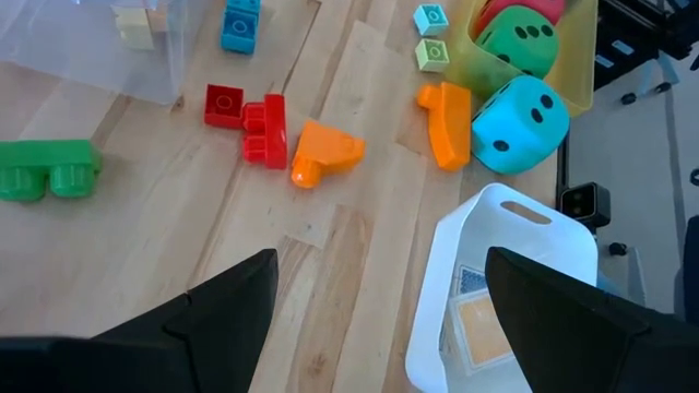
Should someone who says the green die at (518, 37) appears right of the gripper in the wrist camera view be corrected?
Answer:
no
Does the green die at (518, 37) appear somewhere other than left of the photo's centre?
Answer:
yes
